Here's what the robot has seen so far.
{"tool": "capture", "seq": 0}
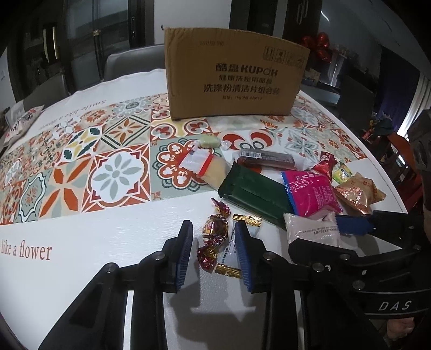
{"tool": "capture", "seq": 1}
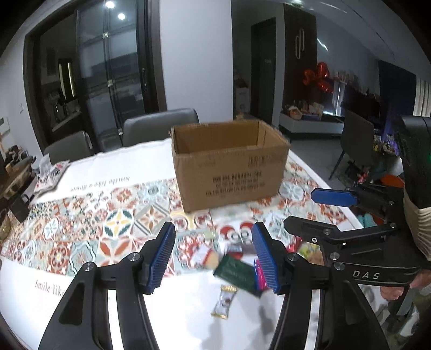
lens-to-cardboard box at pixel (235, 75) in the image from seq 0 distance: 20.5 cm
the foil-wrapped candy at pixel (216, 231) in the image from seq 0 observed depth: 12.6 cm
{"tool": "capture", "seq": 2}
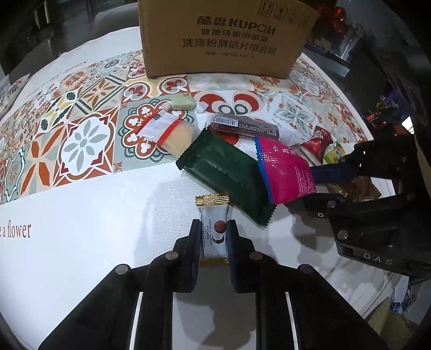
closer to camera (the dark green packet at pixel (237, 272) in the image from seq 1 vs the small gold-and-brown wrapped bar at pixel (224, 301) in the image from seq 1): The small gold-and-brown wrapped bar
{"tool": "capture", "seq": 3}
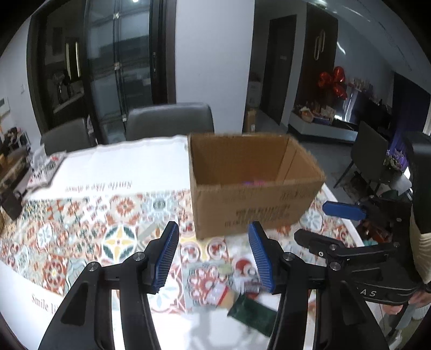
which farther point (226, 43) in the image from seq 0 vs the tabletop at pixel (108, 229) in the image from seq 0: Point (226, 43) in the image from seq 0
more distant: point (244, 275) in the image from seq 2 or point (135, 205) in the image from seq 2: Point (135, 205) in the image from seq 2
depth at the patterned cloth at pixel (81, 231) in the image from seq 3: 29.6 cm
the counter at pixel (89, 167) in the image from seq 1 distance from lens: 56.3 cm
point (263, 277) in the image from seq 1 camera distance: 23.0 cm
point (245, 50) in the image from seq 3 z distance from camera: 97.1 cm
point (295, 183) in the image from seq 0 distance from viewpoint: 15.7 cm
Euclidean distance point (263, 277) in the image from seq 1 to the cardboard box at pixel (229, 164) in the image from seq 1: 20.7 cm
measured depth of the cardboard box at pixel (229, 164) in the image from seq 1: 30.2 cm
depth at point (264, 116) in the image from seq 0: 28.2 cm
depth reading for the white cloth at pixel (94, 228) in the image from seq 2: 11.6 cm
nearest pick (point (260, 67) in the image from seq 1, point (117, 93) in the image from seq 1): Point (117, 93) in the image from seq 1
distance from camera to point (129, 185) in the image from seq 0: 16.8 cm
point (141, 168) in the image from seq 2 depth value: 14.1 cm
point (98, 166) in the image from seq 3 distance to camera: 48.1 cm
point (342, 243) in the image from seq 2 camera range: 6.5 cm
